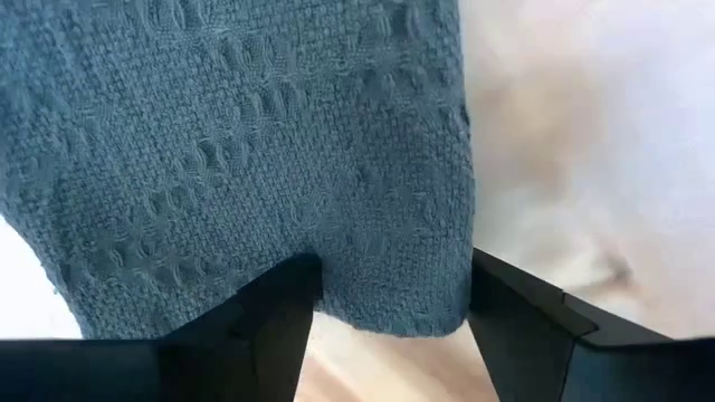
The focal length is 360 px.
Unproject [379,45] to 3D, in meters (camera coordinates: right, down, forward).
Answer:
(0.005, -0.035, 0.081)

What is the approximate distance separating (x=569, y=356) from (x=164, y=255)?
0.101m

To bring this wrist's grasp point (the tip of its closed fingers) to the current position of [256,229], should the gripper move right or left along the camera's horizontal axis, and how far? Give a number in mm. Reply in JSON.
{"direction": "left", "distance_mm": 38}

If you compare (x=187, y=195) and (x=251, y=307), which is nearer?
(x=251, y=307)

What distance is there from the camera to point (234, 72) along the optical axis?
8.7cm

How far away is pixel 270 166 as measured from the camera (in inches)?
3.75

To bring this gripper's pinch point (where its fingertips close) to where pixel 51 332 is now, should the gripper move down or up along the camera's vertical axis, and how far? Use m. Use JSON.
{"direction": "down", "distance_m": 0.026}

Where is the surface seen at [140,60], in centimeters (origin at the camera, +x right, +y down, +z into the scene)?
(-5.2, -3.4, 8.7)

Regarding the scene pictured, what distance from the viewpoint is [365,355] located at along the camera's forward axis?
0.423ft

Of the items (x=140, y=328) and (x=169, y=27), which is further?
(x=140, y=328)

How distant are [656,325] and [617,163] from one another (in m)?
0.064

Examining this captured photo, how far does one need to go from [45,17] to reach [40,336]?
10.6cm

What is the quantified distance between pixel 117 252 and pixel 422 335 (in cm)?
9.0

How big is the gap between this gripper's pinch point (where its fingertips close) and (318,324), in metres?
0.034

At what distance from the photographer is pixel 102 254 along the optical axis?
103 mm

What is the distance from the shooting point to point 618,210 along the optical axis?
0.309ft

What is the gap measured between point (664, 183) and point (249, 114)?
106mm

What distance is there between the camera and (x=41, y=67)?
8.6cm

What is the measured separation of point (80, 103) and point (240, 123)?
0.131 feet

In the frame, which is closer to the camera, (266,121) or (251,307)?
(251,307)

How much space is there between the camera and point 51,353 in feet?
0.111

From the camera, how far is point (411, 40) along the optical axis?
0.261ft

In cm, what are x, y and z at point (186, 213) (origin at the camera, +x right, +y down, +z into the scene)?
(-4.7, 0.3, 10.0)

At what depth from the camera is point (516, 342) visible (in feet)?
0.242

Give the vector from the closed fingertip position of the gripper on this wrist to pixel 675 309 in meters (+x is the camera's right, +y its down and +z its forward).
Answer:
(0.088, 0.015, 0.002)
